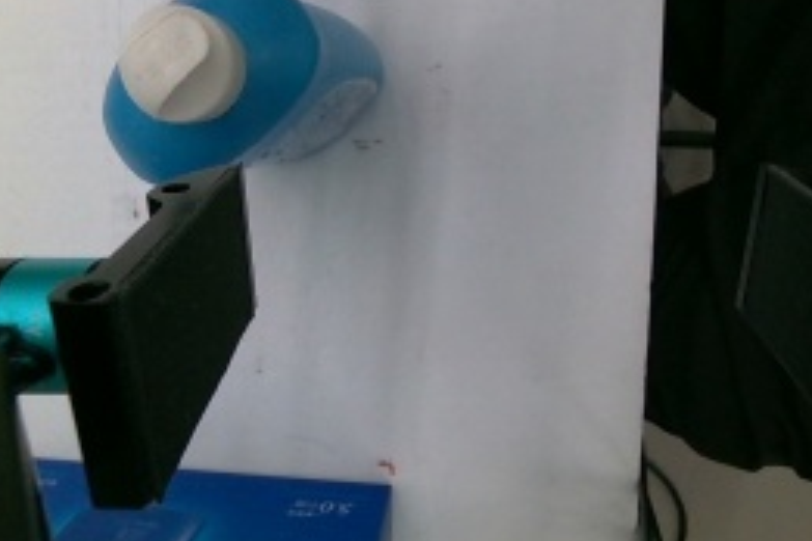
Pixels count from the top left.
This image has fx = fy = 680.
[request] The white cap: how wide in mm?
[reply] 33 mm.
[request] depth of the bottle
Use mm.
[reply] 201 mm.
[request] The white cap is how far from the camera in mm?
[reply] 184 mm.
